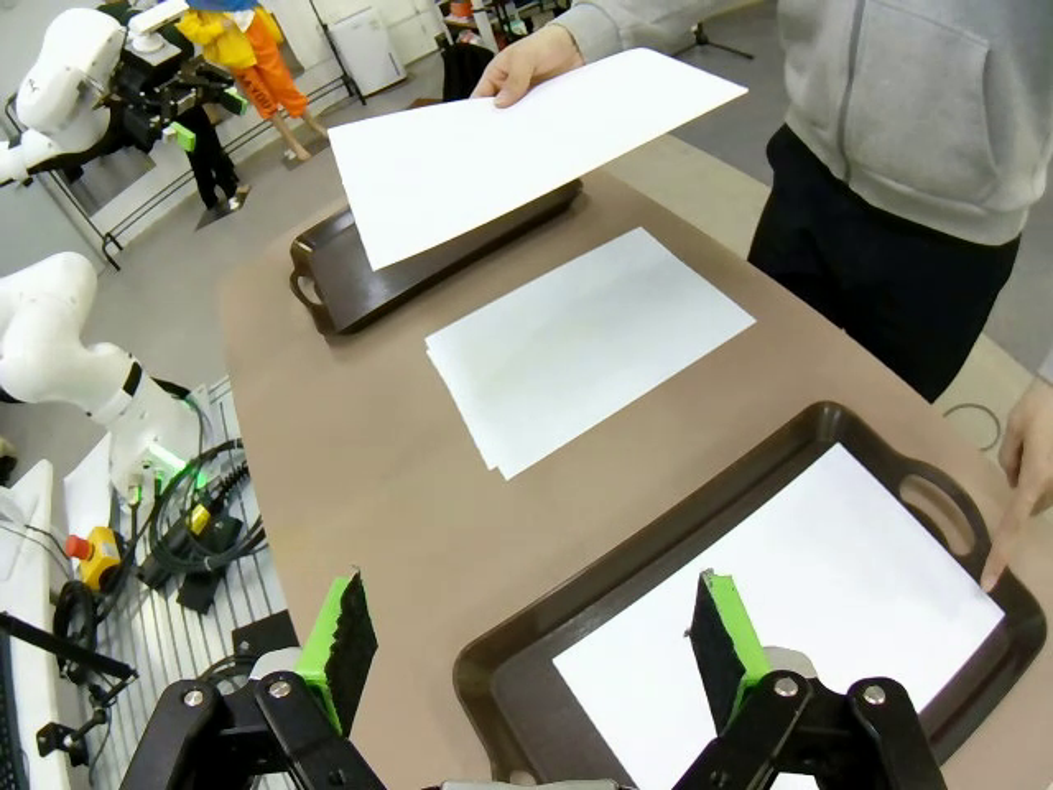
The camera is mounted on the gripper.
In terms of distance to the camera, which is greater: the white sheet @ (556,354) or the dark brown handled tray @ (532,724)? white sheet
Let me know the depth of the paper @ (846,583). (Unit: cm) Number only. 39.6
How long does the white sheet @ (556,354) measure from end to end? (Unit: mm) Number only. 296
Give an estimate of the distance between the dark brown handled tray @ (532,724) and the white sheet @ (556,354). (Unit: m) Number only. 0.362
